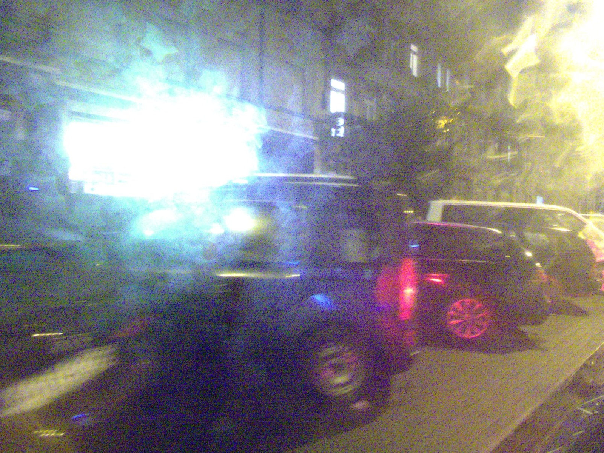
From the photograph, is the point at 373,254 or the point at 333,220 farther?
the point at 333,220

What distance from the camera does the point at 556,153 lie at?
126ft

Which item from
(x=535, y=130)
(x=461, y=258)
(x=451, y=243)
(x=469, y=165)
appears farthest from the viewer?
(x=535, y=130)

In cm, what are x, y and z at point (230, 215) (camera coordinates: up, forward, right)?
(9, 331, -64)

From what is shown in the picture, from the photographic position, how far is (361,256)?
329 cm

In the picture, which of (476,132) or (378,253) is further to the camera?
(476,132)

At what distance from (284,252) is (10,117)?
8.96m

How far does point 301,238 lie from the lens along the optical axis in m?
3.16

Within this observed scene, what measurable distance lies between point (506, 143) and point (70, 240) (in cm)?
3301

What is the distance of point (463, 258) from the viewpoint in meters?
4.97

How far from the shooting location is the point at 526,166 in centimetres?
3203

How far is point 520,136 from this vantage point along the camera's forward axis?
31.5m

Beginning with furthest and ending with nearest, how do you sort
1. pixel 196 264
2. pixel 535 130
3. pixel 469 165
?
pixel 535 130, pixel 469 165, pixel 196 264

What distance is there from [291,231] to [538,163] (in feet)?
124

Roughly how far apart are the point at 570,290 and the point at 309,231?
5805 mm

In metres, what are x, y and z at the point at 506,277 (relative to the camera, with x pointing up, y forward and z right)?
(-0.61, 4.73, 2.52)

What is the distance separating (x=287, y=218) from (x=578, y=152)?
46748 mm

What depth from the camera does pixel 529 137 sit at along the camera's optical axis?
32.0m

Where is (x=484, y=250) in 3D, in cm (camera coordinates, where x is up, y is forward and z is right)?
(-30, 503, 239)

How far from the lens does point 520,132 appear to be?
3112 centimetres

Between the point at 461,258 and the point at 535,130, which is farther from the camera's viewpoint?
the point at 535,130

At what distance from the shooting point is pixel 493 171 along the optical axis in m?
27.6

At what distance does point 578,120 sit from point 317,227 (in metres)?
50.6
